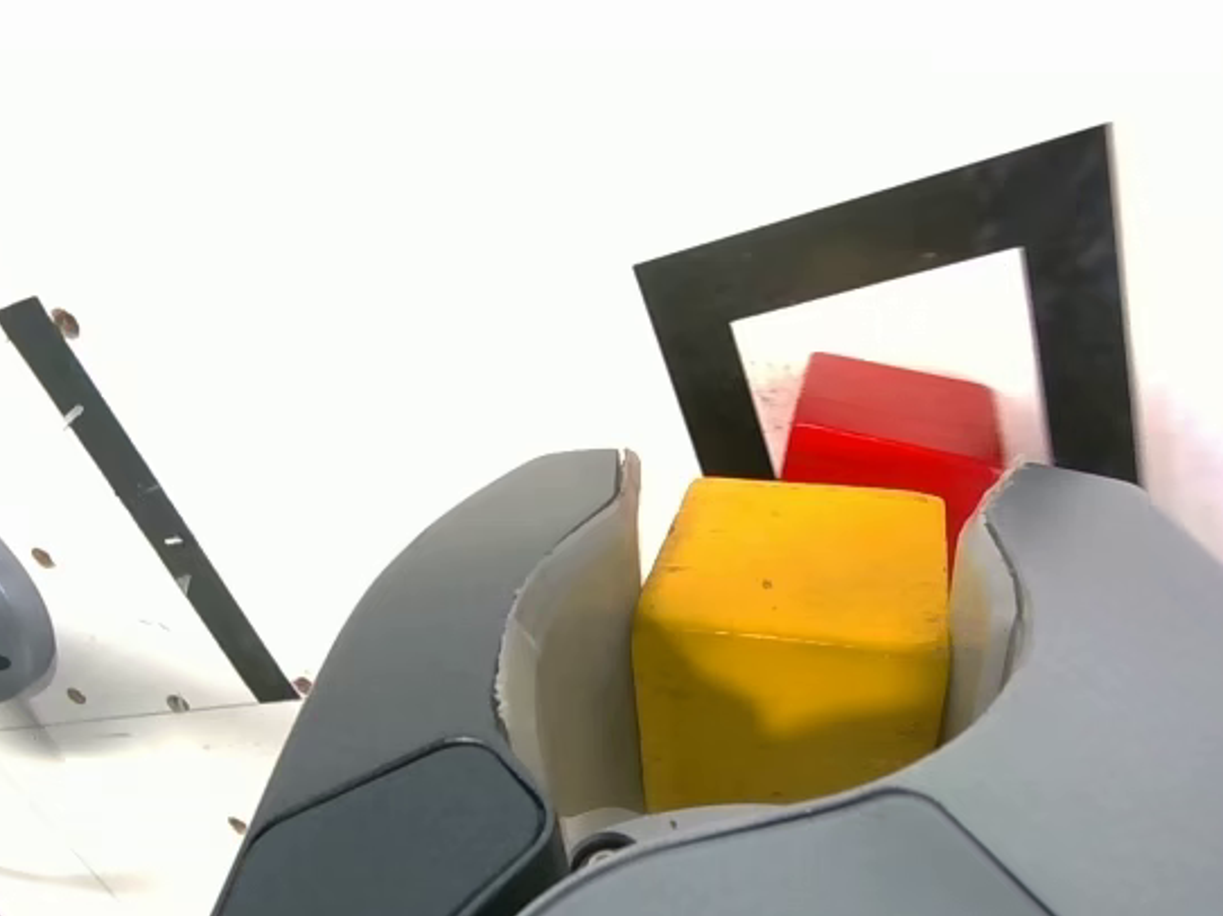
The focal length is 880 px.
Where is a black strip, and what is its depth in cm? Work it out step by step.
Position in the image: (23, 321)
Opposite edges: (14, 305), (277, 700)
Span in the image = √((277 - 14)² + (700 - 305)²) = 475 px
Real span ≈ 14.9 cm
Distance = focal length · real span / span in the image = 880 · 14.9 / 475 = 27.6 cm
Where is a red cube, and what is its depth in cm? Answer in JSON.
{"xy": [881, 427], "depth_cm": 16.8}
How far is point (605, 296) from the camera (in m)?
0.204
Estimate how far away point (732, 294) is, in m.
0.196
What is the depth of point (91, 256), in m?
0.236
